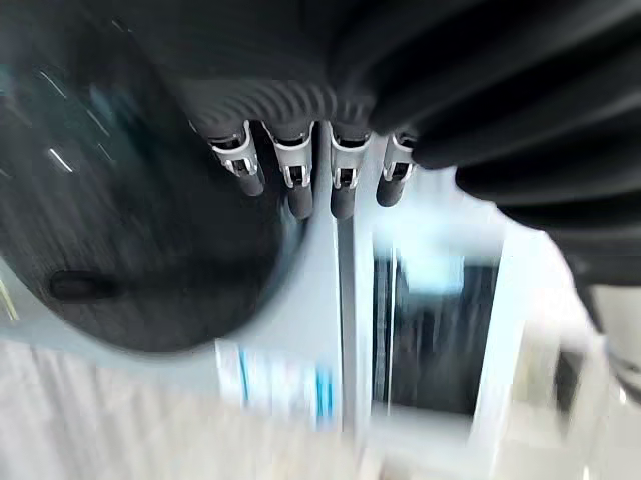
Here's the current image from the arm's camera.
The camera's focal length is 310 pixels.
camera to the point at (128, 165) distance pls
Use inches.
9.8 inches
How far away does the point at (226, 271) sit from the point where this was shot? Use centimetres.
31.5 centimetres
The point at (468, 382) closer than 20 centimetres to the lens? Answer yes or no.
no
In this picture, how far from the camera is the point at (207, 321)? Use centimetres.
35.9 centimetres
